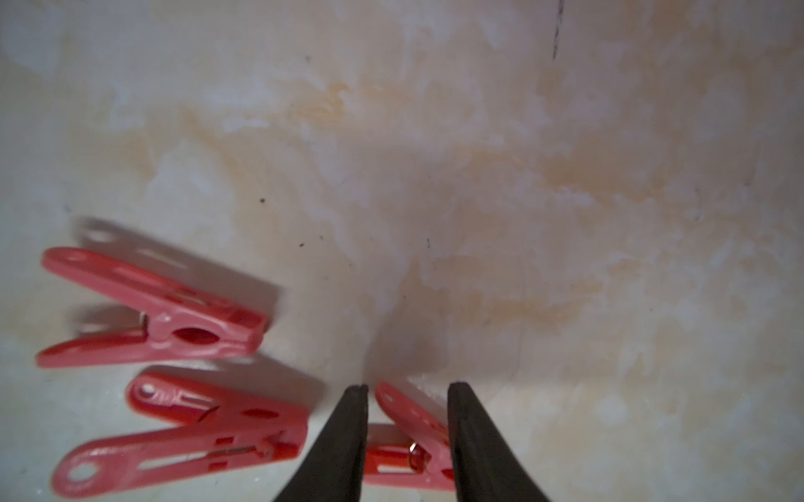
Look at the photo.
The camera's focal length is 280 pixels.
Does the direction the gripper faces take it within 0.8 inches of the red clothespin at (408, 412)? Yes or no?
yes

